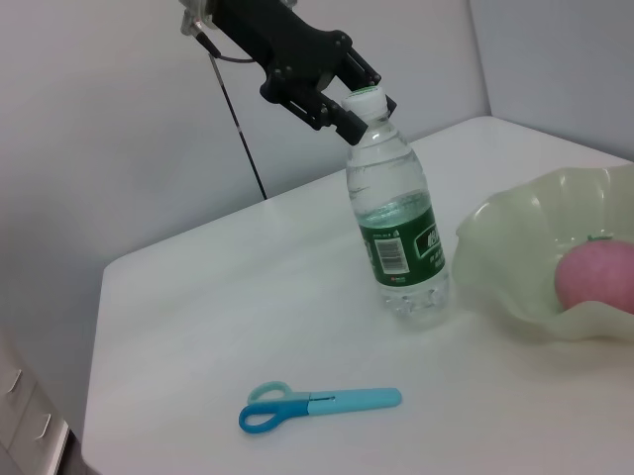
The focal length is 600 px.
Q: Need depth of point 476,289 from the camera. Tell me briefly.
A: The camera sees point 476,289 at a depth of 444 mm.
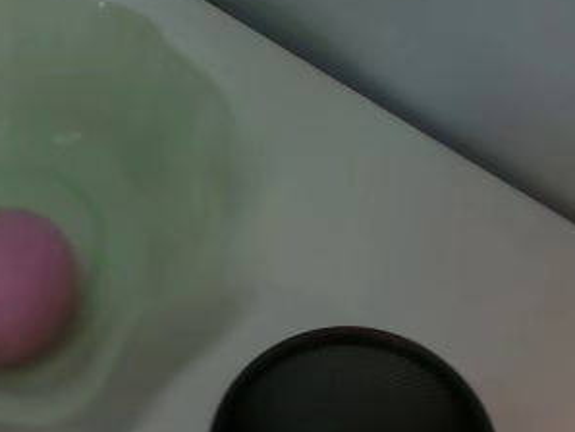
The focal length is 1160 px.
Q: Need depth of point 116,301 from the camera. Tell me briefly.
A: The camera sees point 116,301 at a depth of 488 mm.
